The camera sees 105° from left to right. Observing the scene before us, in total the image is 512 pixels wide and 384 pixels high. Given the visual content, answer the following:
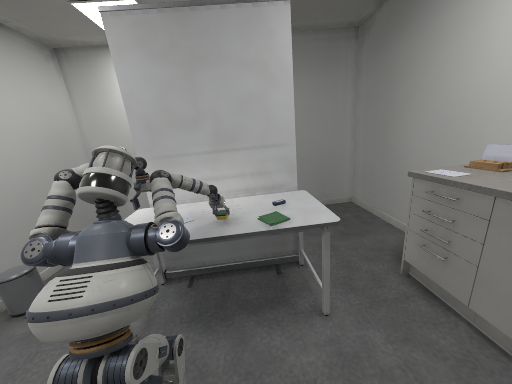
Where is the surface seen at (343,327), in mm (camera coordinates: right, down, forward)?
(581, 899, 1316)

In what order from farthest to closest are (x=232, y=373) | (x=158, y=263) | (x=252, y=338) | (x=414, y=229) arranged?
(x=158, y=263), (x=414, y=229), (x=252, y=338), (x=232, y=373)

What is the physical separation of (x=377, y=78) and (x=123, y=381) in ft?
11.207

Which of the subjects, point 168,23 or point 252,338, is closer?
point 252,338

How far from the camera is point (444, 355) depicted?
1.107 m

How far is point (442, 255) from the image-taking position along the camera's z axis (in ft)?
4.375

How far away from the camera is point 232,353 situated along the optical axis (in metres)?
1.225

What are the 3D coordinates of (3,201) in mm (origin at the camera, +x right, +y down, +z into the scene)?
(-2359, 89, 1853)

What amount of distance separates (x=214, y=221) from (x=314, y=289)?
103.3 centimetres

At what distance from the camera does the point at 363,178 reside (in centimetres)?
308.7

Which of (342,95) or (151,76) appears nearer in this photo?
(151,76)

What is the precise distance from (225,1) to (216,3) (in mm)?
65

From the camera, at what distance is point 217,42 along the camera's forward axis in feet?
4.820

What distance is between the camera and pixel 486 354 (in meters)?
1.092

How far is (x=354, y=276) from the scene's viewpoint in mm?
1750

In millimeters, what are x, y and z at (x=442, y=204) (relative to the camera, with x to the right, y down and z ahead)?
(1216, 82, 1294)

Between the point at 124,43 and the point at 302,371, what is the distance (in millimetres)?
2407

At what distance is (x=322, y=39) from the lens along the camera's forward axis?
9.153 feet

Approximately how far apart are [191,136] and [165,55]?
1.943 feet

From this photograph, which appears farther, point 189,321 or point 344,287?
point 344,287

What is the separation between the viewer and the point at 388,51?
2321 millimetres

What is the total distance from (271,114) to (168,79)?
2.728 feet

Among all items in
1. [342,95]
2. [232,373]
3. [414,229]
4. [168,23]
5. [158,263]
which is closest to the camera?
[232,373]
